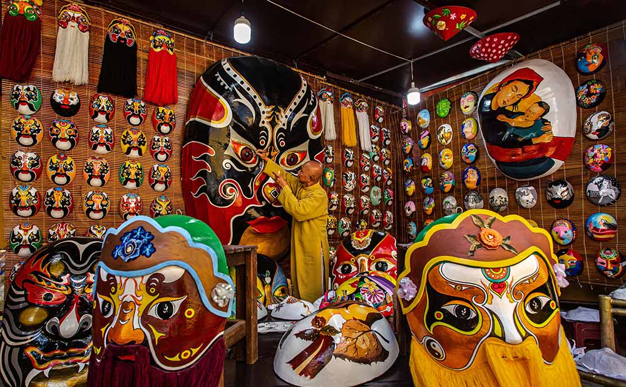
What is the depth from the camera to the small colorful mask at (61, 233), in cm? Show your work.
Edges: (47, 236), (76, 230)
Actual span across the view ≈ 21.7 cm
Apparent span = sqrt((76 - 47)^2 + (236 - 230)^2) = 30 px
Focal length ≈ 360 px
Depth = focal length * actual span / apparent span = 360 * 21.7 / 30 = 260.4 cm
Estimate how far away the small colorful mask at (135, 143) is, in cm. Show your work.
Edges: (133, 128), (133, 158)
Actual span across the view ≈ 24.8 cm
Apparent span = 158 - 128 = 30 px
Depth = focal length * actual span / apparent span = 360 * 24.8 / 30 = 297.6 cm
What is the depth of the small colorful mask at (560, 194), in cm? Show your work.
Edges: (560, 179), (560, 208)
Actual span across the view ≈ 26.4 cm
Apparent span = 208 - 179 = 29 px
Depth = focal length * actual span / apparent span = 360 * 26.4 / 29 = 327.7 cm
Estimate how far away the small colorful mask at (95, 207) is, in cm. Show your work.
Edges: (96, 190), (96, 220)
Actual span across the view ≈ 22.7 cm
Apparent span = 220 - 190 = 30 px
Depth = focal length * actual span / apparent span = 360 * 22.7 / 30 = 272.4 cm
